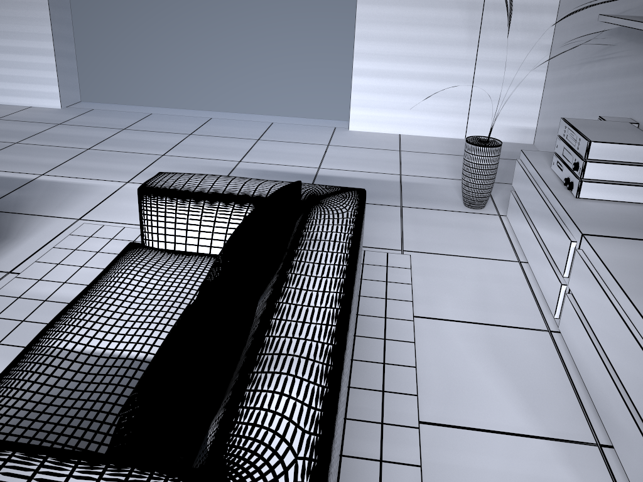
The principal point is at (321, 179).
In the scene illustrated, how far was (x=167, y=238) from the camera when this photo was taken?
2187 mm

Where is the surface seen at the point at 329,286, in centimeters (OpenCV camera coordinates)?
(2, 30, 153)

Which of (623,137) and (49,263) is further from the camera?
(49,263)

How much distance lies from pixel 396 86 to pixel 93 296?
143 inches

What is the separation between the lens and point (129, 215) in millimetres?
3193

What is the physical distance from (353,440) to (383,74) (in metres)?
3.69

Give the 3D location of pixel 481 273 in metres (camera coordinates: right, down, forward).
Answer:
(0.79, 0.47, 2.73)

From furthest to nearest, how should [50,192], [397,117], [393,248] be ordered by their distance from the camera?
1. [397,117]
2. [50,192]
3. [393,248]

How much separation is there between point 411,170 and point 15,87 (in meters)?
3.98

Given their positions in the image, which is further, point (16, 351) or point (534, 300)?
point (534, 300)

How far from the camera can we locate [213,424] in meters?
1.11

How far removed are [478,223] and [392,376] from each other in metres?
1.54

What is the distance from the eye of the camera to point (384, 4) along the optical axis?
4.74 meters

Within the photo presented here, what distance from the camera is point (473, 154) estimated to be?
3.34 m

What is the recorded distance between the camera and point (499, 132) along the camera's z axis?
4.98 metres

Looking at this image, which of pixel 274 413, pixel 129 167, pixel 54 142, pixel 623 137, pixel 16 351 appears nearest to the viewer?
pixel 274 413

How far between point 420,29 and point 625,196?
2730 mm

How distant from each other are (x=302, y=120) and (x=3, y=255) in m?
3.22

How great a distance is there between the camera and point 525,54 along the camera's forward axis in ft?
15.5

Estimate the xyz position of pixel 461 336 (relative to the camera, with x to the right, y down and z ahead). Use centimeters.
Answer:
(57, 64, 225)

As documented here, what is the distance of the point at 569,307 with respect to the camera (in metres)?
2.16

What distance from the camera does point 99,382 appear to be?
1485 millimetres

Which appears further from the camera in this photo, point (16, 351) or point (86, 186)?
point (86, 186)
